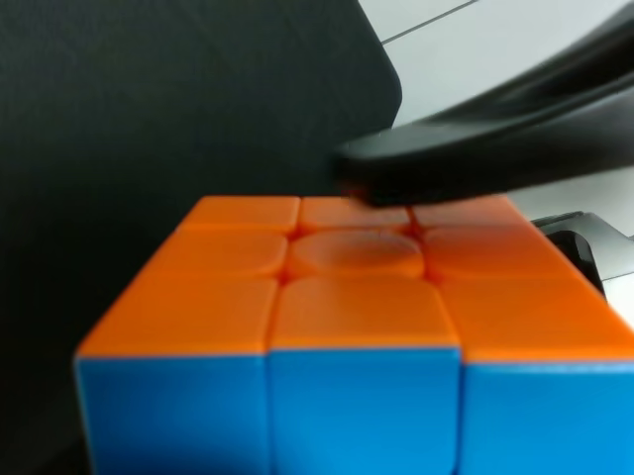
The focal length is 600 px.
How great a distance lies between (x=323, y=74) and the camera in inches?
20.26

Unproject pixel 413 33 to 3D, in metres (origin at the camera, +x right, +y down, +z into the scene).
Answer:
(0.107, -0.222, 0.669)

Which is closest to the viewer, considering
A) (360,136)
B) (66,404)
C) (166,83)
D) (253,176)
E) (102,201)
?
(66,404)

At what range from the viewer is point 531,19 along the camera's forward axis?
65.4cm

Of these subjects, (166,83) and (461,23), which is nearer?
(166,83)

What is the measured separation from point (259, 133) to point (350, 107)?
13.3 cm

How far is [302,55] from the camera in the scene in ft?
1.624

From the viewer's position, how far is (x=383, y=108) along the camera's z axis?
59.0cm

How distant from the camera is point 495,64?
672 millimetres

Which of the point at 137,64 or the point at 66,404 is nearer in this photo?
the point at 66,404

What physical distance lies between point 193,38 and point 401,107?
0.299m

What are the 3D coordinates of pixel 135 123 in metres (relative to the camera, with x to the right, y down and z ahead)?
(-0.105, -0.064, 0.350)

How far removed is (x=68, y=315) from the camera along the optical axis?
11.69 inches

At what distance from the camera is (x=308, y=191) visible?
47.1 cm

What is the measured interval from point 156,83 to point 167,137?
1.30 inches

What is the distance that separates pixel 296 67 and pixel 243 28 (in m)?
0.061

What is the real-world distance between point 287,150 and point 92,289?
199mm

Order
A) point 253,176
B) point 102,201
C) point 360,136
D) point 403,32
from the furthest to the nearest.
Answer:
point 403,32 > point 360,136 > point 253,176 > point 102,201

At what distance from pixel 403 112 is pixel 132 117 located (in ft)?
1.200

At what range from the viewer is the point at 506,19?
2.170ft

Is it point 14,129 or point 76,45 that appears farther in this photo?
point 76,45

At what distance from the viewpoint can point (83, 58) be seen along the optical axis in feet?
1.082

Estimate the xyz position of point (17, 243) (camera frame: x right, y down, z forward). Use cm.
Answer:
(-13.9, 0.4, 28.3)
